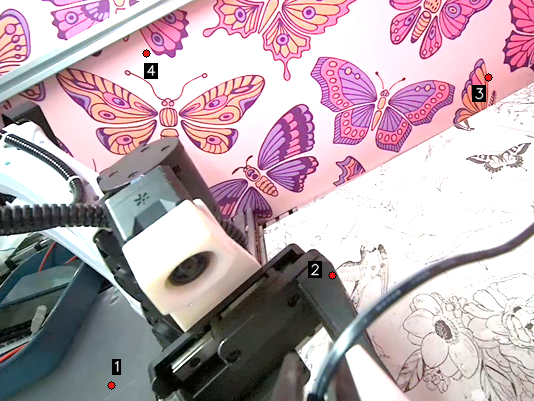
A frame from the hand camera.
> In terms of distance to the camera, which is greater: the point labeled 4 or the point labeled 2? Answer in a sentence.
For the point labeled 4 versus the point labeled 2, the deeper object is the point labeled 4.
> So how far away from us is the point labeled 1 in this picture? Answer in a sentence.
The distance between the camera and the point labeled 1 comes out to 55.4 cm.
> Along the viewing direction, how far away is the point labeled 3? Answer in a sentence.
The estimated depth of the point labeled 3 from the camera is 64.2 cm.
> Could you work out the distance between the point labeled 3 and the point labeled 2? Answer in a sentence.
A string stretched from the point labeled 3 to the point labeled 2 would measure 67.4 cm.
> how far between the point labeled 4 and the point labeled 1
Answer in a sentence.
The direct distance between the point labeled 4 and the point labeled 1 works out to 47.4 cm.
